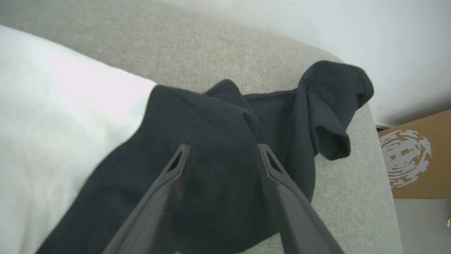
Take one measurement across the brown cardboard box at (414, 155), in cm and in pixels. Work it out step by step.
Physical span ≈ 23.7 cm
Endpoints: (414, 121), (414, 198)
Span in the image = 198 - 121 = 77 px
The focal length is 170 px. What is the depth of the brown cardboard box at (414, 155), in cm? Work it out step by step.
Depth = focal length · physical span / span in the image = 170 · 23.7 / 77 = 52.3 cm
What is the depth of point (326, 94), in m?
0.19
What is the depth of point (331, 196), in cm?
17.4
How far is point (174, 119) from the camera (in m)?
0.14
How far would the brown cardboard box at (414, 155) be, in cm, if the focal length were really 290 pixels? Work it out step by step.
Depth = focal length · physical span / span in the image = 290 · 23.7 / 77 = 89.3 cm
